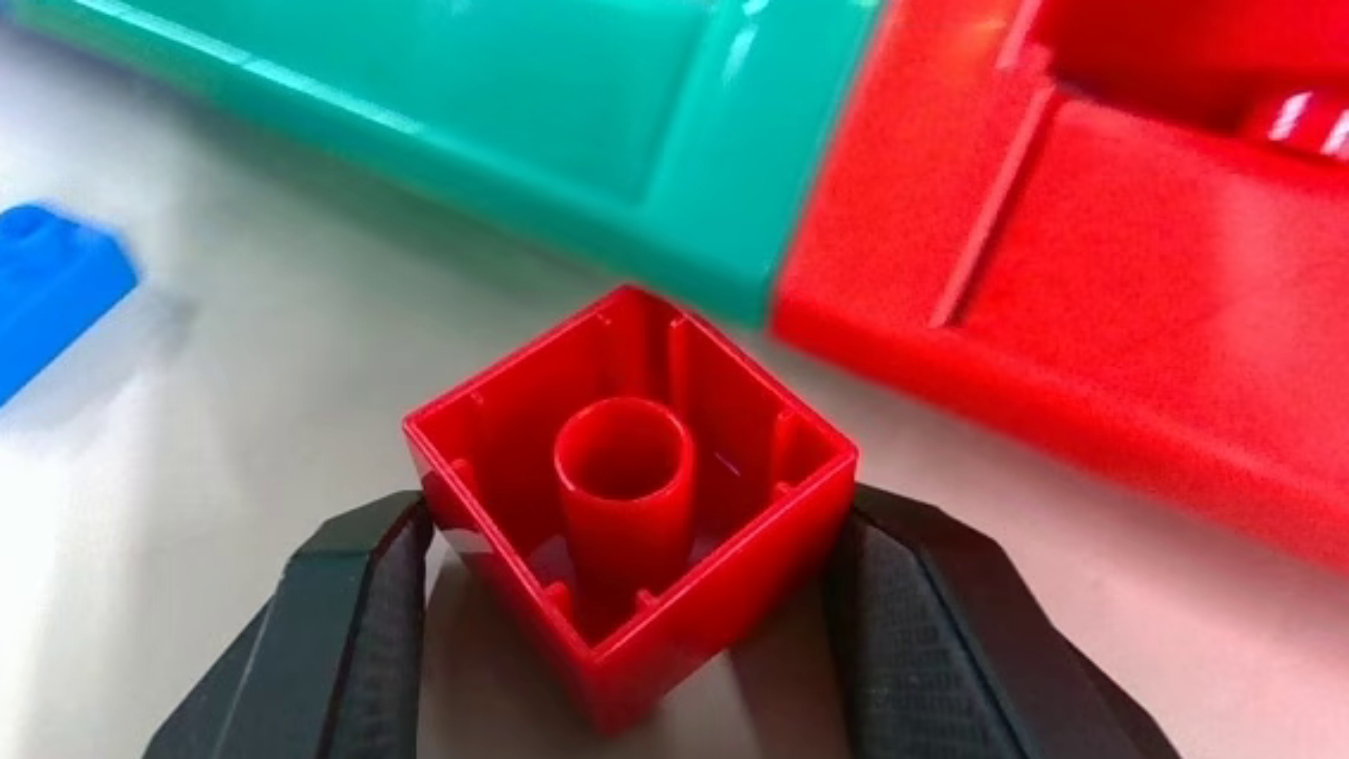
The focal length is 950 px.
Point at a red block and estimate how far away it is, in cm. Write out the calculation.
Position in the image: (622, 477)
Edges: (532, 342), (753, 623)
Apparent span = sqrt((753 - 532)^2 + (623 - 342)^2) = 357 px
True span ≈ 3.4 cm
Depth = focal length * true span / apparent span = 950 * 3.4 / 357 = 9.0 cm
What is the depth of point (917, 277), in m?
0.074
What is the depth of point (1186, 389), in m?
0.068
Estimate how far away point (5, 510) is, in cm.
11.5
